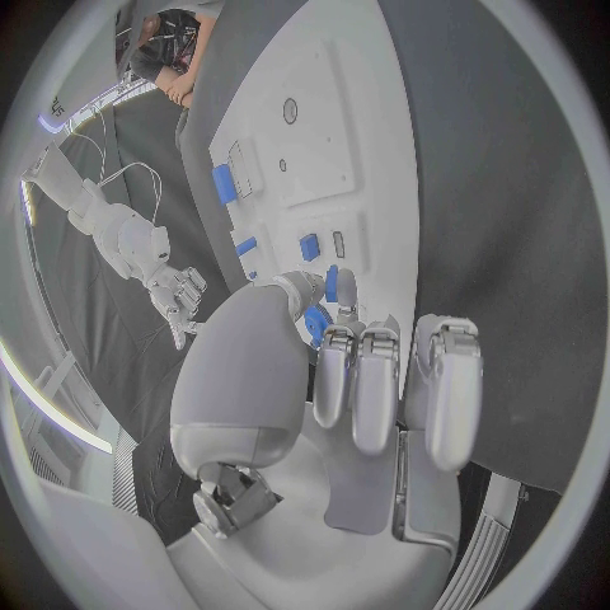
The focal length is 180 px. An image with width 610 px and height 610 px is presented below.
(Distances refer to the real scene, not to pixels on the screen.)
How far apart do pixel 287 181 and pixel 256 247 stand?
0.467 feet

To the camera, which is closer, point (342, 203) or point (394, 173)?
point (394, 173)

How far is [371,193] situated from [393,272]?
0.063 m

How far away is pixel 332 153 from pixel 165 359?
146.6 cm

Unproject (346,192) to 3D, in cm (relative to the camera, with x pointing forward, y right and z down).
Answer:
(14.1, 3.4, -8.3)

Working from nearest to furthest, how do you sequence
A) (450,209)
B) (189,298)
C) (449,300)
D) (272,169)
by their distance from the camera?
(450,209)
(449,300)
(272,169)
(189,298)

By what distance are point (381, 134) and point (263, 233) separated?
21.6 cm

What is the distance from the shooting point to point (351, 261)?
177 mm

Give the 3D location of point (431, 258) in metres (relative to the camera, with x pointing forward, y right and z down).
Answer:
(0.126, 0.108, -0.033)

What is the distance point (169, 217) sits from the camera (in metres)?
0.916

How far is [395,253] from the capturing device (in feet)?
0.474

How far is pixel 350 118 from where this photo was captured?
110mm

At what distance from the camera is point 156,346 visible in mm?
958

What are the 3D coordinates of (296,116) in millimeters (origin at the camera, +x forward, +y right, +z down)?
(132, -12, -152)

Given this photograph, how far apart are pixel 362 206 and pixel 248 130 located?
0.197m

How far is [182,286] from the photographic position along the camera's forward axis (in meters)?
0.280

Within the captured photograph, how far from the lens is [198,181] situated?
0.449 metres

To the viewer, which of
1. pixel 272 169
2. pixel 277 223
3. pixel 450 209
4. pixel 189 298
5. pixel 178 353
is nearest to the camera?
pixel 450 209

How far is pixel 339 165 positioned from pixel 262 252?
194mm

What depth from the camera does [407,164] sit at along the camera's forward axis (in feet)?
0.333

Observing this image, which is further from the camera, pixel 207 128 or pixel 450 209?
pixel 207 128

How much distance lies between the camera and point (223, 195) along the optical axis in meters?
0.273

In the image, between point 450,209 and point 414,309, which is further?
point 414,309
